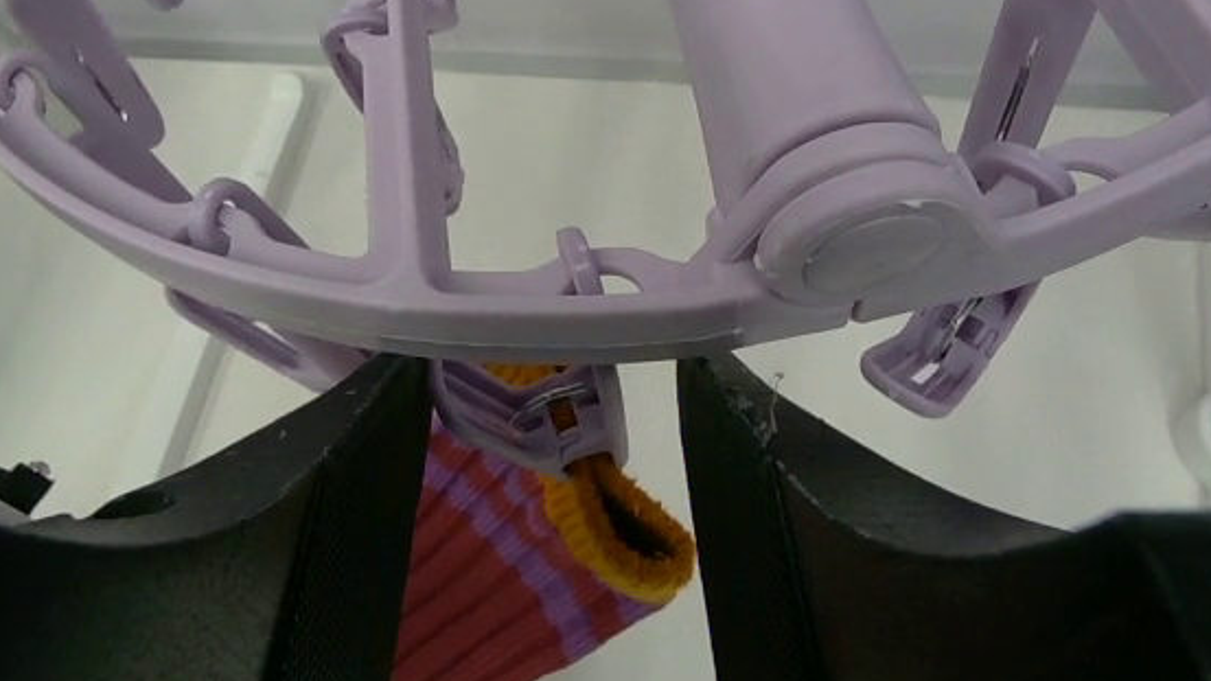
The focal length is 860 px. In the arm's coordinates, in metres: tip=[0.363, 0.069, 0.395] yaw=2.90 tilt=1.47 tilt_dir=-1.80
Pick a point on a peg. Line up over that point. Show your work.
Peg: pixel (533, 399)
Where the gripper would land: (661, 659)
Error right in the picture ≈ -0.002 m
Error up in the picture ≈ -0.011 m, after correcting for the viewing angle (in raw pixels, the point is above the landing spot)
Picture right, in the arm's axes = (cos(yaw), sin(yaw)) = (cos(2.90), sin(2.90)) = (-0.971, 0.239)
Picture up, in the arm's axes = (-sin(yaw), cos(yaw)) = (-0.239, -0.971)
Move = error right × picture right + error up × picture up = -0.002 × (-0.971, 0.239) + (-0.011) × (-0.239, -0.971) = (0.005, 0.010) m
New position = tip + move = (0.363, 0.069) + (0.005, 0.010) = (0.368, 0.079) m
Distance to move = √(0.005² + 0.010²) = 0.011 m
Lined up before moving (within 0.02 m)? 0.011 < 0.02, so yes
